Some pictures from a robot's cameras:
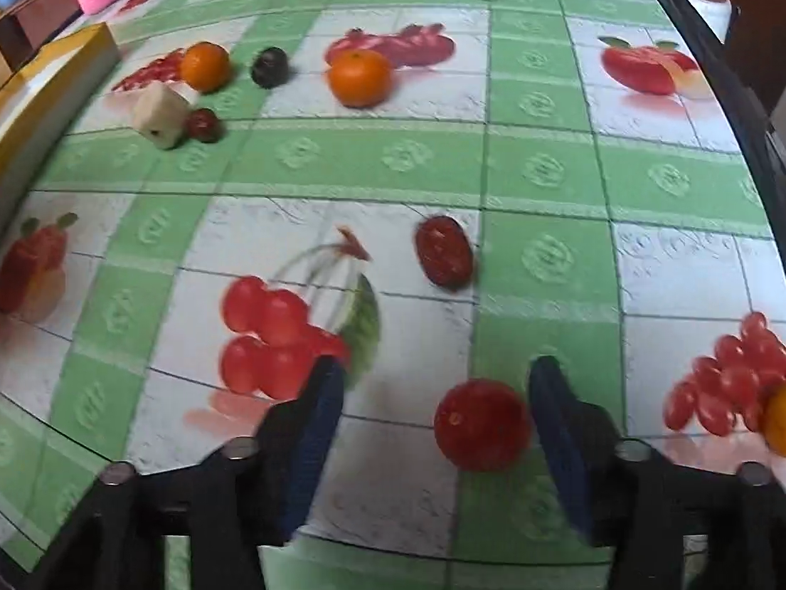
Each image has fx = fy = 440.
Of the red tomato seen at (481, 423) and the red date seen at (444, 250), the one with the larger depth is the red date.
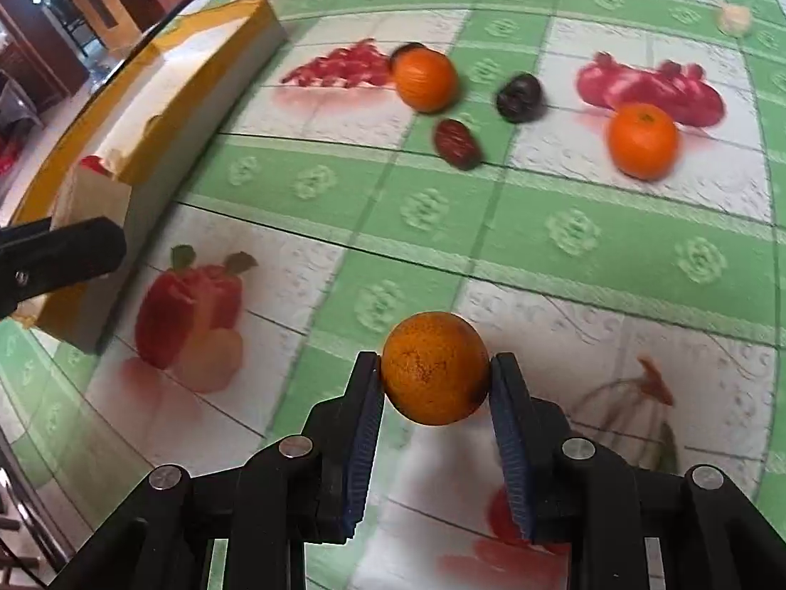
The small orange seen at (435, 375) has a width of 2.9 centimeters.
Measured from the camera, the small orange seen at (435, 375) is 10.4 centimeters away.
